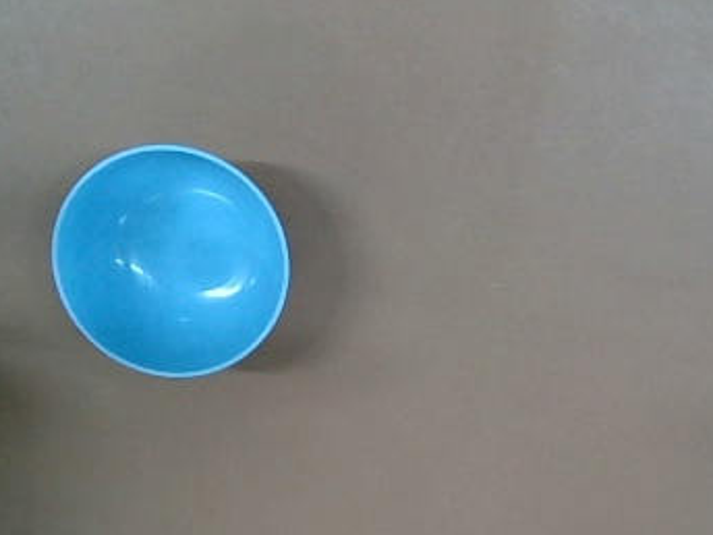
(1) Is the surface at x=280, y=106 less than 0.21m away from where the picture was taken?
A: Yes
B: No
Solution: B: No
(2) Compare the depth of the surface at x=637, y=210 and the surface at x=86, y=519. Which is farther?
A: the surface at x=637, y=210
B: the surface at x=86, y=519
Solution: B: the surface at x=86, y=519
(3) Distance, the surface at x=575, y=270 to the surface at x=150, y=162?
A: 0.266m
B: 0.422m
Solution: A: 0.266m
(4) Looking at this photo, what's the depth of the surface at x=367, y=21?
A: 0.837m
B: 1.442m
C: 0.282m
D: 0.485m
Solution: D: 0.485m
